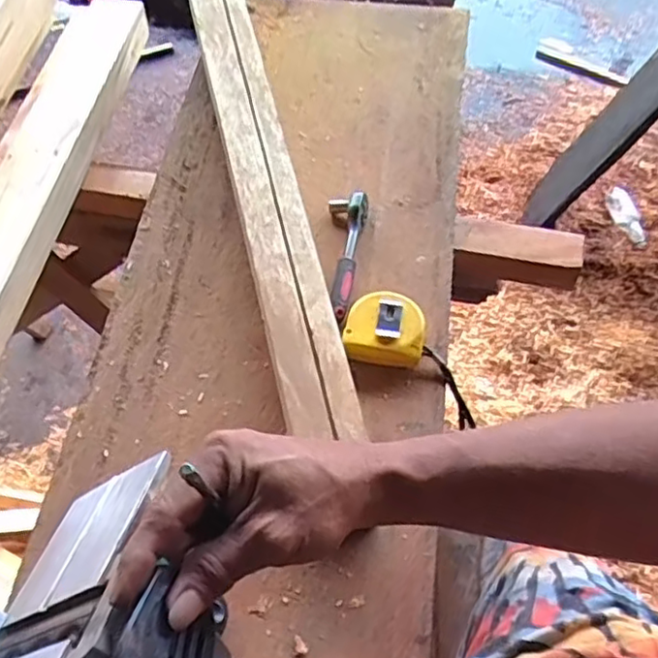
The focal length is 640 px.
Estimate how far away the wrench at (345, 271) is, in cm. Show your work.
Edge pixels: (341, 199), (341, 325)
Physical span across the line of sight ~ 11.9 cm
Span in pixels = 325 - 199 = 126 px
Depth = focal length * physical span / span in pixels = 640 * 11.9 / 126 = 60.4 cm
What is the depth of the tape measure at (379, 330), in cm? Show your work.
Edge pixels: (341, 333), (426, 333)
Physical span across the line of sight ~ 7.4 cm
Span in pixels = 426 - 341 = 85 px
Depth = focal length * physical span / span in pixels = 640 * 7.4 / 85 = 55.7 cm
